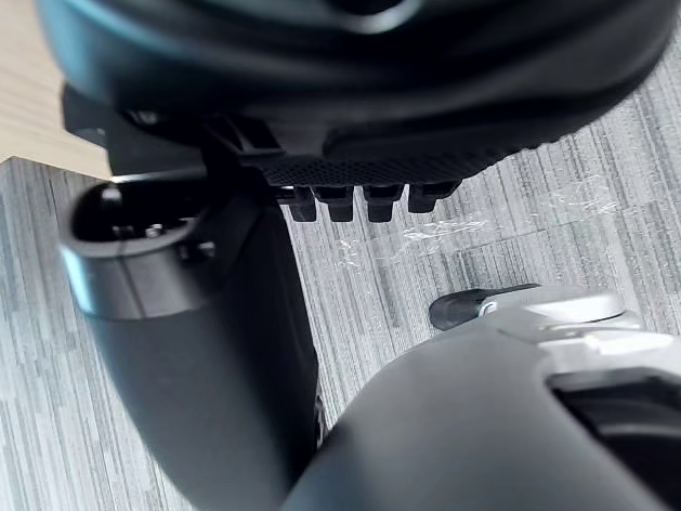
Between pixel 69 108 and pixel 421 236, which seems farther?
pixel 421 236

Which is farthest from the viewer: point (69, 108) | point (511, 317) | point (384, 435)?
point (511, 317)

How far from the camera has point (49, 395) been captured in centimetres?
92.8

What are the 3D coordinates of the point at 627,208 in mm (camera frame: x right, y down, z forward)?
(438, -72, 492)

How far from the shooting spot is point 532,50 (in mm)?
45

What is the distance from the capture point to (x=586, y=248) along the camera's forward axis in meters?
0.512

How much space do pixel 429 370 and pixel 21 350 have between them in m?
1.344

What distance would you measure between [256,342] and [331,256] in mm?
605

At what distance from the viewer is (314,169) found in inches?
2.71

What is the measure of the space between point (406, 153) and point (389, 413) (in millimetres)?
55

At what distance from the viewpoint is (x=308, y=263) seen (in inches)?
26.56

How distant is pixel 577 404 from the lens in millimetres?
62

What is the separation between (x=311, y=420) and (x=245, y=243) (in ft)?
0.134

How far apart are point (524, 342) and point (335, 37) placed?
7.7 centimetres

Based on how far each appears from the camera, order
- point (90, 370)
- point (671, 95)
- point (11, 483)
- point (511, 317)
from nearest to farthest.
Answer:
point (511, 317) → point (671, 95) → point (90, 370) → point (11, 483)

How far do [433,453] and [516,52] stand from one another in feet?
0.200

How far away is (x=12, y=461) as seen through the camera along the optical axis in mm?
989

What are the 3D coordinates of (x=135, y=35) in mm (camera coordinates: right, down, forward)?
(-24, -26, 39)

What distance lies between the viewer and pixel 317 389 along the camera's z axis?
8.0 centimetres

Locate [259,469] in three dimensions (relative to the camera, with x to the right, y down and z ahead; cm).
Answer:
(-1.5, 3.9, 5.9)

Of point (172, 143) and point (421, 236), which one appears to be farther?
point (421, 236)

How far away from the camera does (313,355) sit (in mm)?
79

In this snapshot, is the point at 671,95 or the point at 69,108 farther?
the point at 671,95
